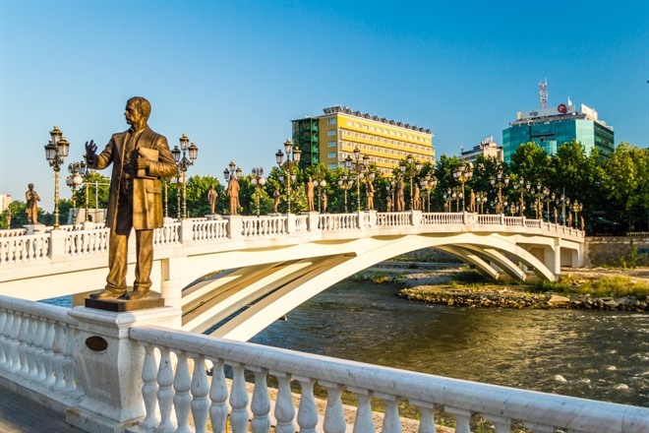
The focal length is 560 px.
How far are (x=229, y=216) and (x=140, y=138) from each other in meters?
12.5

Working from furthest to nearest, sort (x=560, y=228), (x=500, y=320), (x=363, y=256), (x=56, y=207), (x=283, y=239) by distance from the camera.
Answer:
(x=560, y=228) → (x=500, y=320) → (x=363, y=256) → (x=283, y=239) → (x=56, y=207)

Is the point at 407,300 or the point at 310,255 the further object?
the point at 407,300

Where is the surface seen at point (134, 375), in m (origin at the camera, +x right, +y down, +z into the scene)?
(-1.64, 1.37, 4.80)

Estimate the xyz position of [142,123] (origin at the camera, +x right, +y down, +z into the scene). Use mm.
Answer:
(-1779, -907, 5434)

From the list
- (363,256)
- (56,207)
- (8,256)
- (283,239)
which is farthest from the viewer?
(363,256)

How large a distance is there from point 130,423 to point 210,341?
4.02 ft

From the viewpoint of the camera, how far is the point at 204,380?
14.1 ft

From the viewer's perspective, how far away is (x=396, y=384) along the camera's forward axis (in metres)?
3.18

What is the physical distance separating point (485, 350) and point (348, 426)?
698 inches

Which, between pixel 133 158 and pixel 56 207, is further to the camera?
pixel 56 207

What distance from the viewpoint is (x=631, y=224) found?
6022cm

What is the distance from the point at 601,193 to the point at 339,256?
4783cm

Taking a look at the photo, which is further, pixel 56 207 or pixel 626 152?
pixel 626 152

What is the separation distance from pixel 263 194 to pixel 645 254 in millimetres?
40976

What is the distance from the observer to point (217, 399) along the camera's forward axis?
13.6 feet

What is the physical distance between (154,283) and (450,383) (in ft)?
44.7

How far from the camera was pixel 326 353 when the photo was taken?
23.4 metres

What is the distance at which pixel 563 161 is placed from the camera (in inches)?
2515

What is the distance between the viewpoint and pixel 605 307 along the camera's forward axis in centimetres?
3500

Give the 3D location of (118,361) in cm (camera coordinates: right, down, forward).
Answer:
(-174, 122, 470)

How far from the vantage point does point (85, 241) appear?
13594 mm

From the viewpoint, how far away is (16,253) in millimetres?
12117
